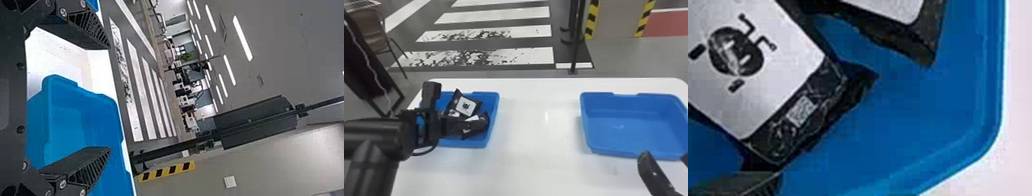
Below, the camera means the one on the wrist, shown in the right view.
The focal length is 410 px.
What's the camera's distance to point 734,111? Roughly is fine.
0.20 meters

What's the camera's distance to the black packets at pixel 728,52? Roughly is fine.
0.18 meters

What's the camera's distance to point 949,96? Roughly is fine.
0.26 meters

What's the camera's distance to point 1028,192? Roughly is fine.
0.42 meters

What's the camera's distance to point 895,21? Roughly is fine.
0.21 meters

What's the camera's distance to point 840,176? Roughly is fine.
0.23 meters

